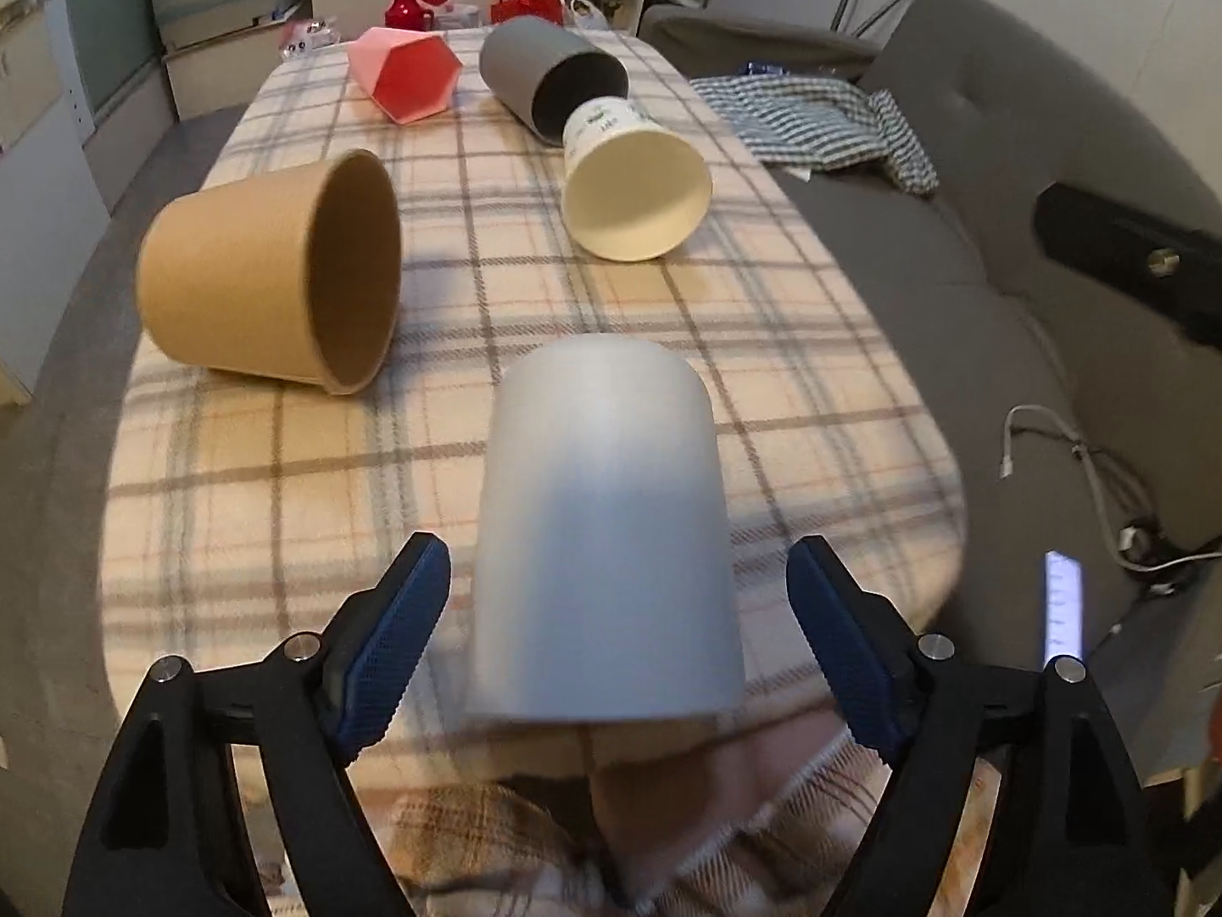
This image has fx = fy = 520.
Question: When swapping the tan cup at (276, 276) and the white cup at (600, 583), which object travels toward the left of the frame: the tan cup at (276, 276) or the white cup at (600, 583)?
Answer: The white cup.

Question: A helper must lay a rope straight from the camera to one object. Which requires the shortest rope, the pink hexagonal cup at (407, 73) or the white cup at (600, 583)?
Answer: The white cup.

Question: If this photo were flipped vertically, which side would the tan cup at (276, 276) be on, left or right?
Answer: Left.

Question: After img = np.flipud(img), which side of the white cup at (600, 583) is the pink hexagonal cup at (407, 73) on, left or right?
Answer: Left.

